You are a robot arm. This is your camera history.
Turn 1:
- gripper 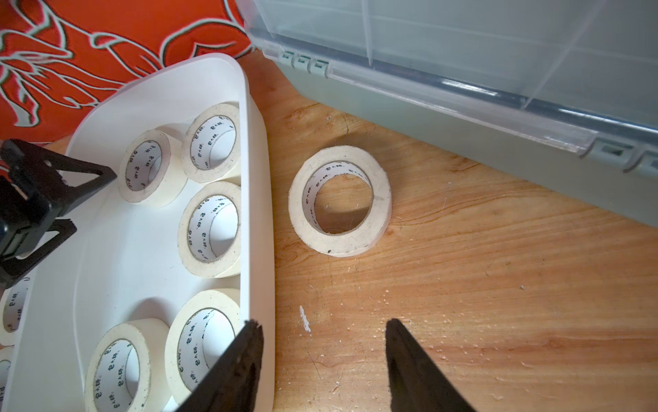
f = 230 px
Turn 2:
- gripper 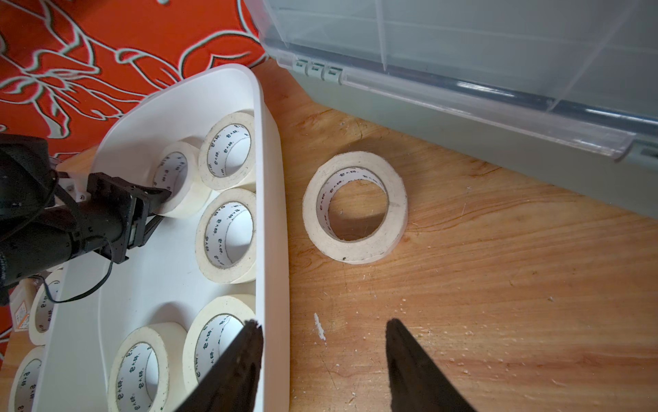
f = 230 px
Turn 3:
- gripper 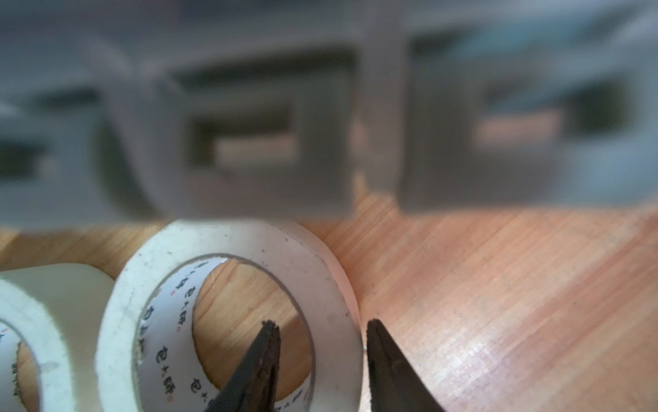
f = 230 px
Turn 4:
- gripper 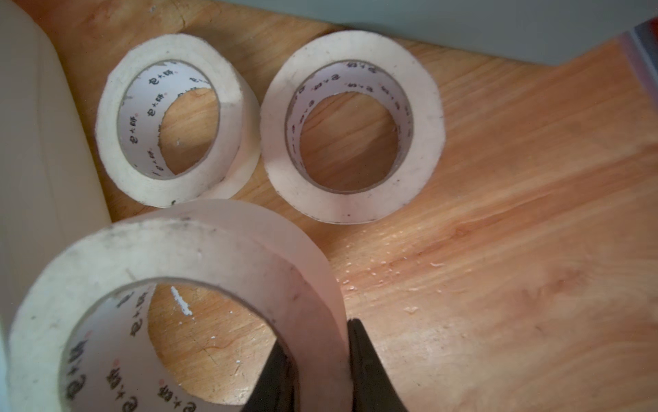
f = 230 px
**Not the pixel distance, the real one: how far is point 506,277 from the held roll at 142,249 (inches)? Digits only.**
8.4

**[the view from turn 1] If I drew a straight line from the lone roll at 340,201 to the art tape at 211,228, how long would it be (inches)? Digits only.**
7.7

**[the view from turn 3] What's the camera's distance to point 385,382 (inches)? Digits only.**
2.8

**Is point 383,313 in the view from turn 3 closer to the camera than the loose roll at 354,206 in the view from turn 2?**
Yes.

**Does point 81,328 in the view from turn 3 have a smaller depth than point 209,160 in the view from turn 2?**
Yes.

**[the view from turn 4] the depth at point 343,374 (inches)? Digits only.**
2.7

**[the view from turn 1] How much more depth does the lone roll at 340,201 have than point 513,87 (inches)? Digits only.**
5.9

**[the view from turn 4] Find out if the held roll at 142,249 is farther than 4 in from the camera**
No.

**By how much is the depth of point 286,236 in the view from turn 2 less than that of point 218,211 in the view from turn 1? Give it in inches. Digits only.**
2.1

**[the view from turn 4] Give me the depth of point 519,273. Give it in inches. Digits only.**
6.5

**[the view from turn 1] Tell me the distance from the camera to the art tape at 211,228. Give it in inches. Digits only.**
13.4

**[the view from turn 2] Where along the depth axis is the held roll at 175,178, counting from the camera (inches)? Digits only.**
15.3

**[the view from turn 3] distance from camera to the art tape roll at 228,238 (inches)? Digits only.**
4.0

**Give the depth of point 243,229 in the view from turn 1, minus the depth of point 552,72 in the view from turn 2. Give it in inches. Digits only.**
3.5

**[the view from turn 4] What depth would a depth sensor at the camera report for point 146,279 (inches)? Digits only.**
2.5

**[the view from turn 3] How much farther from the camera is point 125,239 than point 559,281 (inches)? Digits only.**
1.4

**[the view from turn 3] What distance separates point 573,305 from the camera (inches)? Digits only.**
4.3

